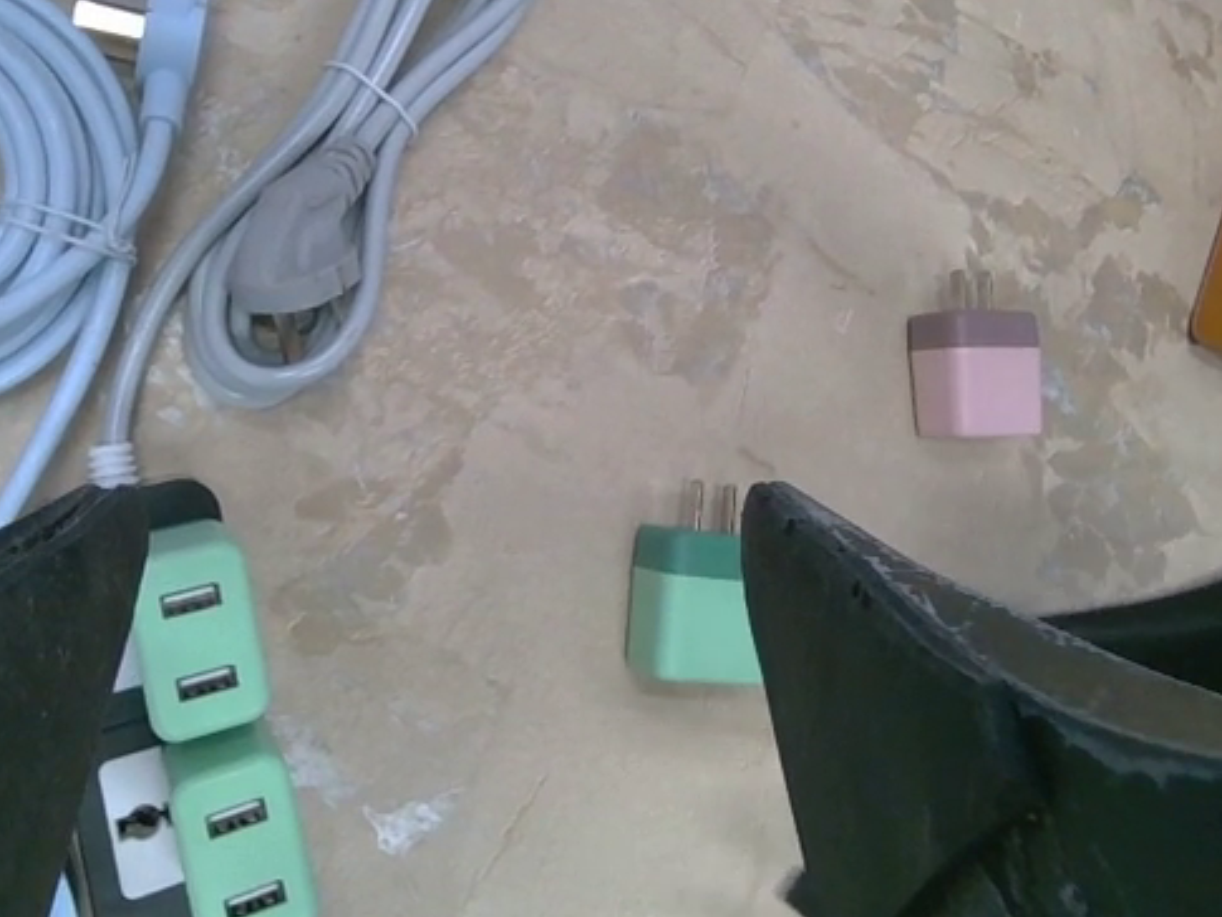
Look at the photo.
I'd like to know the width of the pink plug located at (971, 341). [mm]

Around 44 mm.

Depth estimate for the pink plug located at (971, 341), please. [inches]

Around 15.0 in.

